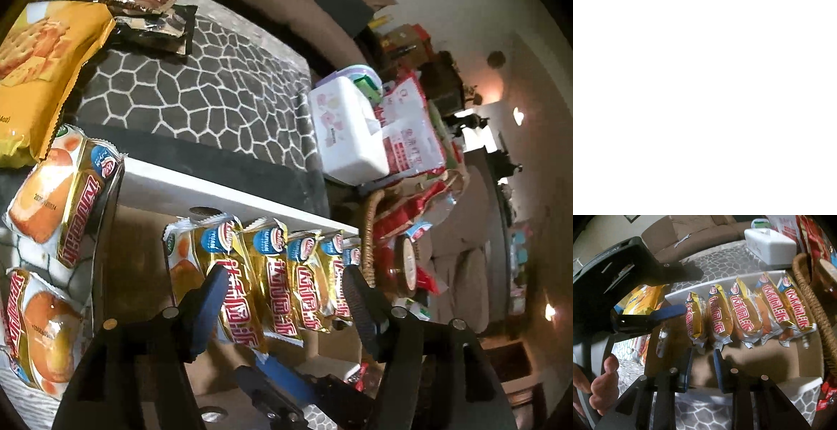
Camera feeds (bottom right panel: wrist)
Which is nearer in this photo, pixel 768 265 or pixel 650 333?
pixel 650 333

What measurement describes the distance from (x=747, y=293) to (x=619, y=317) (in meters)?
0.178

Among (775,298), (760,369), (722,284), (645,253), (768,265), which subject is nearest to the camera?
(645,253)

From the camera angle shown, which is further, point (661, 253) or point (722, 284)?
point (661, 253)

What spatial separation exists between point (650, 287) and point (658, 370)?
0.832ft

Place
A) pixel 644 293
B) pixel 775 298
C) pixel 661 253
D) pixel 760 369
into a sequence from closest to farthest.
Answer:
1. pixel 775 298
2. pixel 760 369
3. pixel 644 293
4. pixel 661 253

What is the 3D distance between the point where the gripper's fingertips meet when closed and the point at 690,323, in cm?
4.4

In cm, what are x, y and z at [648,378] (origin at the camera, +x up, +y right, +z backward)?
(-4.3, -4.4, -6.5)

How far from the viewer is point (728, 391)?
0.203 ft

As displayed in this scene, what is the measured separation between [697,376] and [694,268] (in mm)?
164

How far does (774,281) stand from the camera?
4.91 inches

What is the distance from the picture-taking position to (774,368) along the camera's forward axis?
117 millimetres

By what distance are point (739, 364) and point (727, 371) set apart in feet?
0.261

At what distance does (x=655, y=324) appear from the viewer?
141mm

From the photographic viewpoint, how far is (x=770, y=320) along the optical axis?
0.102 meters

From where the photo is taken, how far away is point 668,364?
18.9cm

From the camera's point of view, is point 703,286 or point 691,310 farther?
point 703,286

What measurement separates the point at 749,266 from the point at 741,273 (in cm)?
4.8

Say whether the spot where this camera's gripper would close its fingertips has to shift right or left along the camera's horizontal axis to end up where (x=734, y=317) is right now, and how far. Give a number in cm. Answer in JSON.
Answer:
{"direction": "right", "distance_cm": 3.9}

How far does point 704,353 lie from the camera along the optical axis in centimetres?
17.8

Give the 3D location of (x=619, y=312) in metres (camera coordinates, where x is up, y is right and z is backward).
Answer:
(0.052, -0.357, -0.328)

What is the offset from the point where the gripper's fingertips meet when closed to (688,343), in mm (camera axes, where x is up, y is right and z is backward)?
(-1, -31, -73)

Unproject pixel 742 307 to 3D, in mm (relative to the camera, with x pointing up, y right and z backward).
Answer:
(22, 50, -121)

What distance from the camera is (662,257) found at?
2.769 ft

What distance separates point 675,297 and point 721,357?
156 mm

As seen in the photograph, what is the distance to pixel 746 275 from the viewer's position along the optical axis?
0.139 metres

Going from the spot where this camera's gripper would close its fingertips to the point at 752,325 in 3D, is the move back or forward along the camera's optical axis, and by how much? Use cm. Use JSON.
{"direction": "back", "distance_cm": 2.6}
